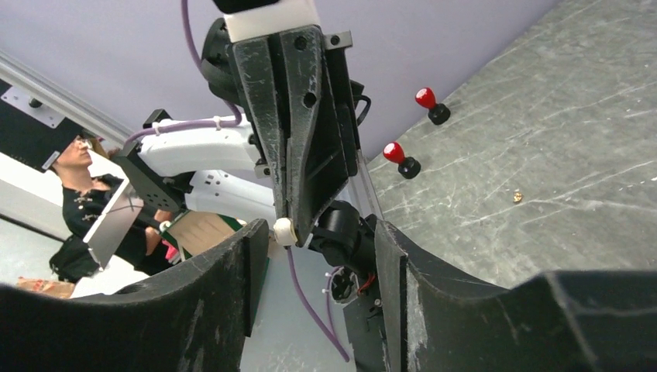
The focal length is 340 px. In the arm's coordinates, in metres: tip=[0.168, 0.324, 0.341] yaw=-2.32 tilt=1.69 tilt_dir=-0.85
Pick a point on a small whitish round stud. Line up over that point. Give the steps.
Small whitish round stud: at (283, 229)
Where the gripper would land: below the image
Gap right in the image ≈ -0.024 m
Gap up in the image ≈ 0.011 m
Image right, in the arm's axes = (cos(yaw), sin(yaw)) = (cos(-2.32), sin(-2.32)) = (-0.681, -0.732)
Image up, in the arm's axes = (-sin(yaw), cos(yaw)) = (0.732, -0.681)
Move = gap right · image right + gap up · image up = -0.024 · (-0.681, -0.732) + 0.011 · (0.732, -0.681) = (0.024, 0.010) m
Goal = tip + move = (0.168, 0.324) + (0.024, 0.010) = (0.192, 0.334) m
Length of the move = √(0.024² + 0.010²) = 0.026 m
Lined up before the move (within 0.02 m)? 0.026 ≥ 0.02, so no
